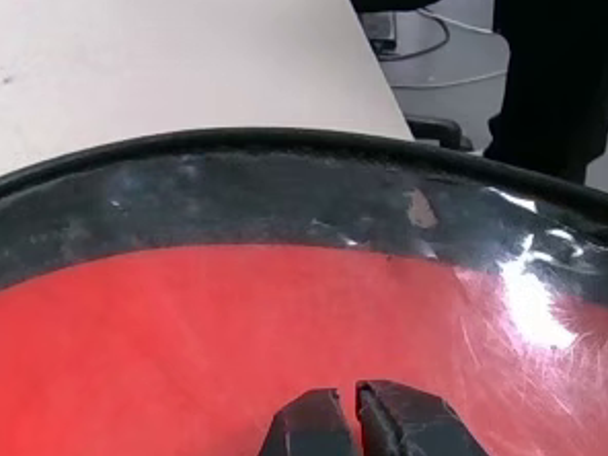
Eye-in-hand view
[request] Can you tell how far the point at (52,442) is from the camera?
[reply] ~11.0 cm
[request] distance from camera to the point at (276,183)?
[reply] ~14.3 cm
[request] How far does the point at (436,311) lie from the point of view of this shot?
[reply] ~13.3 cm
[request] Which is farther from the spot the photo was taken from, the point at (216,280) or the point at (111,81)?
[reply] the point at (111,81)
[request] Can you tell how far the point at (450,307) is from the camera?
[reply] ~13.3 cm
